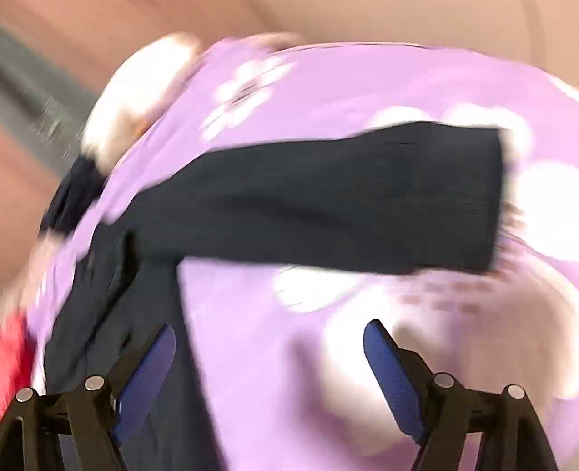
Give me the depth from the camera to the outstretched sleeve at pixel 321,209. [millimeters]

202

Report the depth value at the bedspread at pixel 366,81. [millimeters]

265

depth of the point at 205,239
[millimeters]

269

